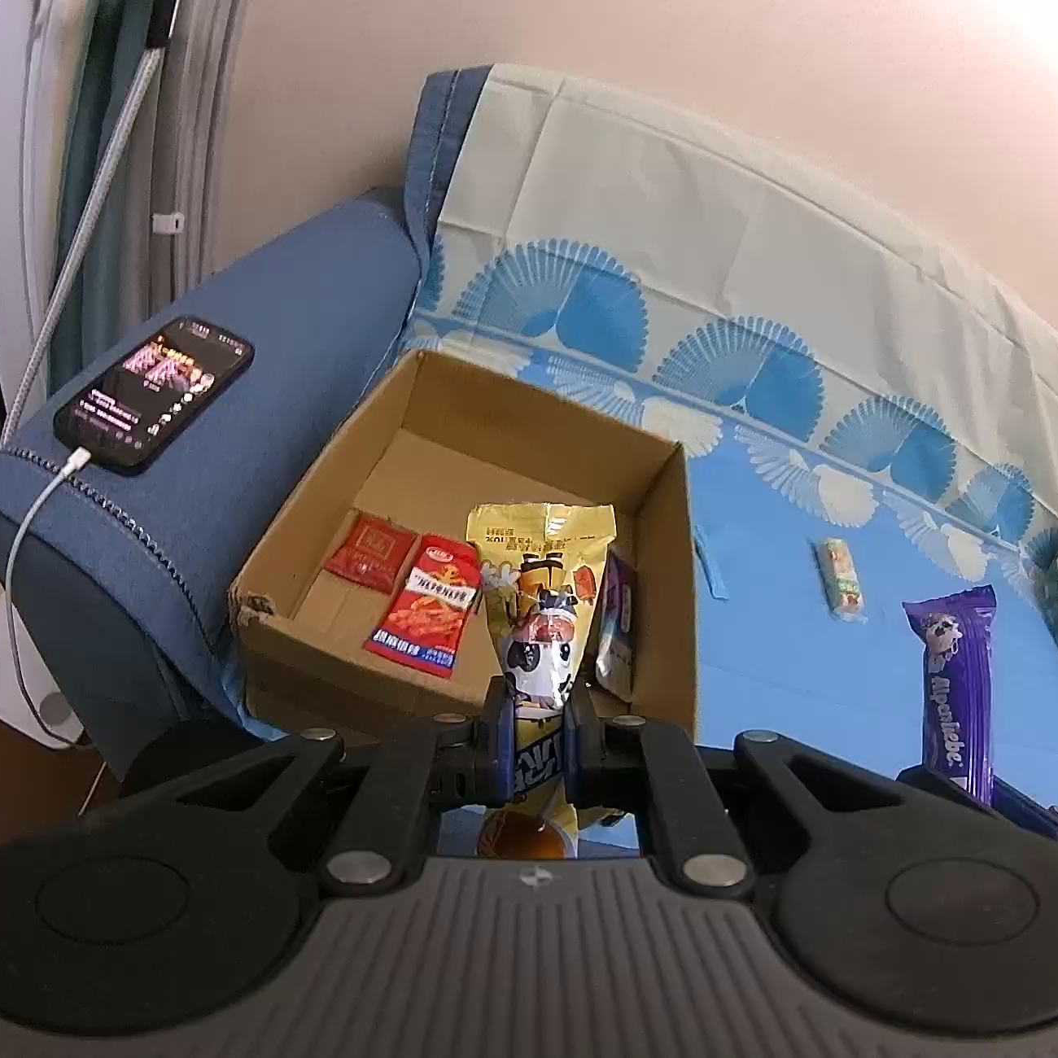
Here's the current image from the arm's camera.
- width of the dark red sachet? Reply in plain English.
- To fit around the dark red sachet, the fingers should spread 5.2 centimetres.
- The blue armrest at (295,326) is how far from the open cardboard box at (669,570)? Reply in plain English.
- The Euclidean distance from the open cardboard box to the blue armrest measures 37.9 centimetres.
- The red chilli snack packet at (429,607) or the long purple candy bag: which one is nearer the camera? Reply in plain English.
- Out of the red chilli snack packet at (429,607) and the long purple candy bag, closest to the camera is the long purple candy bag.
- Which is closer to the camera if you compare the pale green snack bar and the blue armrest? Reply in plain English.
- Out of the pale green snack bar and the blue armrest, closest to the camera is the blue armrest.
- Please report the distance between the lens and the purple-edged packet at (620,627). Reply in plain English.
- The purple-edged packet at (620,627) appears at a camera distance of 48.7 centimetres.
